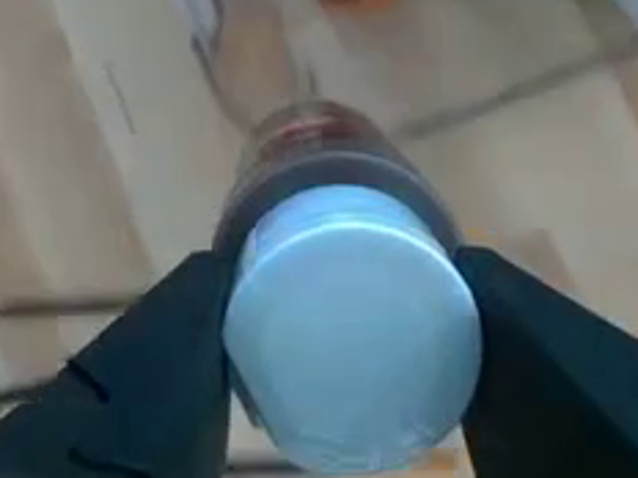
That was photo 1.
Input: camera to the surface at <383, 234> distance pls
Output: 0.091 meters
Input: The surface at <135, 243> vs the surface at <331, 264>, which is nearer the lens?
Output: the surface at <331, 264>
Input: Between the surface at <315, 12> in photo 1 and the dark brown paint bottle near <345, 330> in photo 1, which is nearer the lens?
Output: the dark brown paint bottle near <345, 330> in photo 1
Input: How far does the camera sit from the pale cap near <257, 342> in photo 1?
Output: 0.093 meters
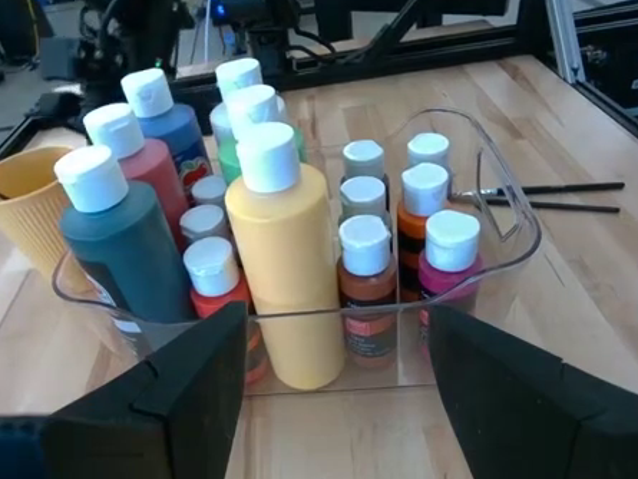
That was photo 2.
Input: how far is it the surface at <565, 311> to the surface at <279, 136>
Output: 0.237 meters
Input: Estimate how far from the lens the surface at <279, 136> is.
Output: 0.202 meters
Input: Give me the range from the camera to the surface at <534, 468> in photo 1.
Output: 0.084 meters
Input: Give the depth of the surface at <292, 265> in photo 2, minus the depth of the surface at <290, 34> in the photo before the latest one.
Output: -0.109 meters
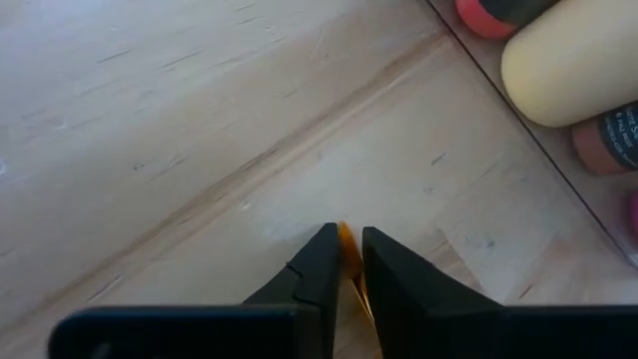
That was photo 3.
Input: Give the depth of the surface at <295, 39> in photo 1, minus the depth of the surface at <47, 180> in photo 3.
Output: 0.239 meters
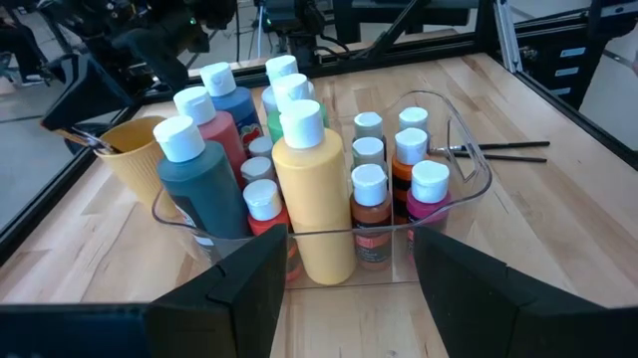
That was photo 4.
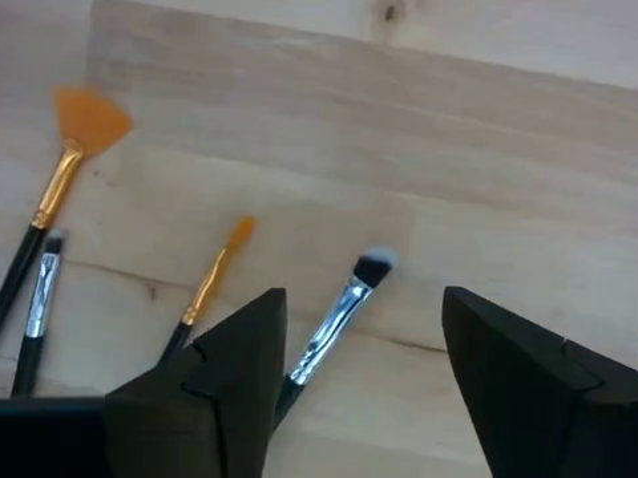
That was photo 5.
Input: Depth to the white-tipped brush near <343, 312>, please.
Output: 0.145 meters
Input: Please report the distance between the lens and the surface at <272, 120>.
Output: 0.139 meters
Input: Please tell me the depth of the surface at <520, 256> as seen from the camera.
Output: 0.139 meters
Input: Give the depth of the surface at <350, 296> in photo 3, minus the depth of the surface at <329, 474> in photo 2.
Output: -0.147 meters
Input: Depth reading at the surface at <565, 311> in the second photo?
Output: 0.320 meters
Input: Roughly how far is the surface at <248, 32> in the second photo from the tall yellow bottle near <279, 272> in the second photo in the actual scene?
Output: 0.508 meters
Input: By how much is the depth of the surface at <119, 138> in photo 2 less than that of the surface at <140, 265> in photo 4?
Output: 0.098 meters
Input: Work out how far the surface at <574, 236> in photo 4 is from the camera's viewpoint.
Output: 0.294 meters
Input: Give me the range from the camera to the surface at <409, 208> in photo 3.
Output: 0.122 meters
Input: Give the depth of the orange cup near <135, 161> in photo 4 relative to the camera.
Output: 0.321 meters
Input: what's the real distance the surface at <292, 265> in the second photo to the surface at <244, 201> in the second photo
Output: 0.038 meters
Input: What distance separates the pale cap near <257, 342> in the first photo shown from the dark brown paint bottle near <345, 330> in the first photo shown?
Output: 0.009 meters
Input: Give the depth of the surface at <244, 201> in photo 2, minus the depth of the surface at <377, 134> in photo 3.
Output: 0.086 meters
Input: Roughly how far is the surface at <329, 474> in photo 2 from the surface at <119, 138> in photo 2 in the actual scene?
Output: 0.216 meters
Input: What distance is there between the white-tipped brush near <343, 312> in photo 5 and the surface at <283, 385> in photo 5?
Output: 0.034 meters
